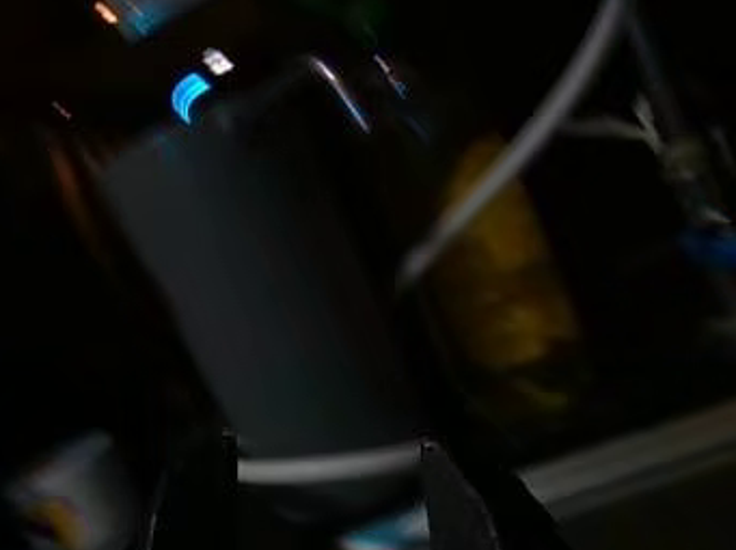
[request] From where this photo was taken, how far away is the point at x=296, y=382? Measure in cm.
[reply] 48.6
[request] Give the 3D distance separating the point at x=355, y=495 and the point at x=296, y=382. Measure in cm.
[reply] 7.2
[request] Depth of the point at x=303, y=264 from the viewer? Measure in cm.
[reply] 48.4
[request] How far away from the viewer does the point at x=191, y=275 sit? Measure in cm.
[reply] 47.6
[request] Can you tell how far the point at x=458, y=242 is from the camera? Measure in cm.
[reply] 52.6
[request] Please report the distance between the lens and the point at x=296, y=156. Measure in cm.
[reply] 48.3
